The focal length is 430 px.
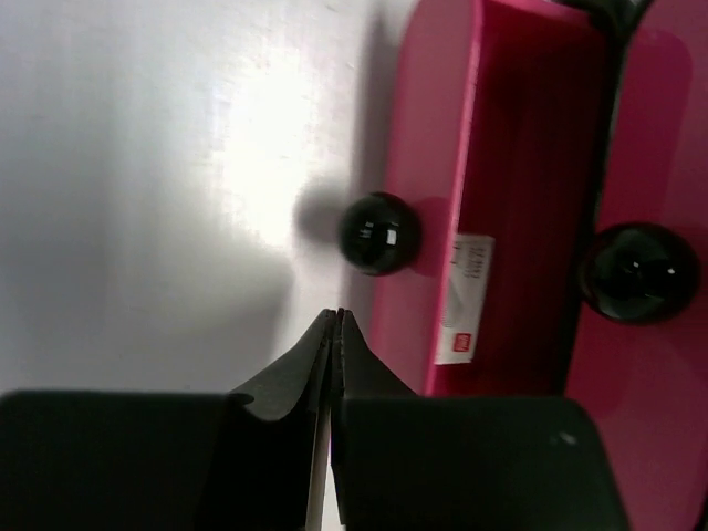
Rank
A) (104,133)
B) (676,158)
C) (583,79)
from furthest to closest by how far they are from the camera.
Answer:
1. (583,79)
2. (104,133)
3. (676,158)

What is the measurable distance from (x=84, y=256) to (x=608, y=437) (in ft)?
0.631

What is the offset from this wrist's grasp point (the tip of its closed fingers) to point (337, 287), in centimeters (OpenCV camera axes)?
(-0.1, -1.0, 4.3)

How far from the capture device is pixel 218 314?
0.175 meters

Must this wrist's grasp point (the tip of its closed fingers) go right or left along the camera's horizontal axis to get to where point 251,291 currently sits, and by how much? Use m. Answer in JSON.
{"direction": "left", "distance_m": 0.036}

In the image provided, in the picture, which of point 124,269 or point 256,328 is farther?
point 256,328

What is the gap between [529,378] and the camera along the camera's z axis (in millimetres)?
202

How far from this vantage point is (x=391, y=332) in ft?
0.566

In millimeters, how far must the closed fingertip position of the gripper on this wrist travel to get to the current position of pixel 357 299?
49

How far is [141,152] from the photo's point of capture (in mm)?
152

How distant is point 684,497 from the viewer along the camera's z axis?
125 mm

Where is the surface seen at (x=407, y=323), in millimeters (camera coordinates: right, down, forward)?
(20, 19, 161)

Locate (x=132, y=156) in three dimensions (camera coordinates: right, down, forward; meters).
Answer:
(-0.078, -0.041, 0.151)

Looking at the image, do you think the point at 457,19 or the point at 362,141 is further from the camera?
the point at 362,141

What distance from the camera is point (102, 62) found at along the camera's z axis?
142 mm

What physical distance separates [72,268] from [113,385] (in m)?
0.048

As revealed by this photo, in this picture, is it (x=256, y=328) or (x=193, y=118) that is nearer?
(x=193, y=118)

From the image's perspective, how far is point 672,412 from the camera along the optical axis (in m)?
0.126

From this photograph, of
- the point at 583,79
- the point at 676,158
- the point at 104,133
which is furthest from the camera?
the point at 583,79

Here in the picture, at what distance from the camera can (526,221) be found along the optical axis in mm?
200

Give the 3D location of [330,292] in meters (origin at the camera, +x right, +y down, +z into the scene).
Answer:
(-0.011, 0.009, 0.192)

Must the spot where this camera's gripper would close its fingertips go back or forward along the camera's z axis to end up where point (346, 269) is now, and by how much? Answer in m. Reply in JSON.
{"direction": "forward", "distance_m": 0.043}

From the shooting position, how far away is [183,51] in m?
0.150

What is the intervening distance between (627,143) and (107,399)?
15.9 centimetres

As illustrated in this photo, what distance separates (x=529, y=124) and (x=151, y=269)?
169 mm
